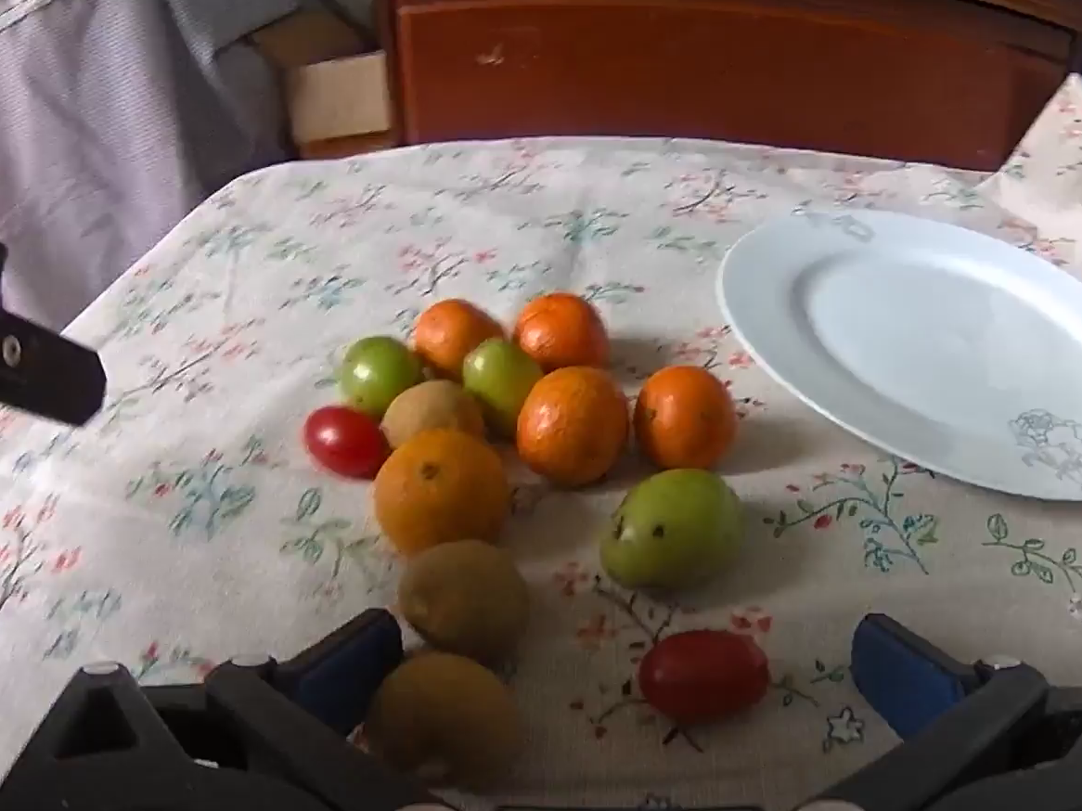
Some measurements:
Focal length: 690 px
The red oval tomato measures 0.027 meters across.
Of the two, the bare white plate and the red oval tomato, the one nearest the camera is the red oval tomato.
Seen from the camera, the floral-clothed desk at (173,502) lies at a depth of 0.183 meters.
